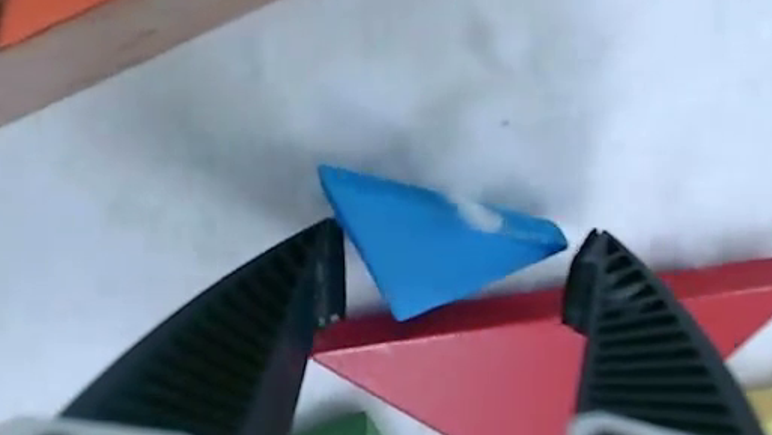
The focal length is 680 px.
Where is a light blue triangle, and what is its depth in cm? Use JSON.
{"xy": [429, 237], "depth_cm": 11.7}
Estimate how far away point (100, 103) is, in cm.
11.4
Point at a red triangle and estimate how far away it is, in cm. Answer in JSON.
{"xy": [542, 365], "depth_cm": 13.3}
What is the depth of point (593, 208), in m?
0.13
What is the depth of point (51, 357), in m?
0.13
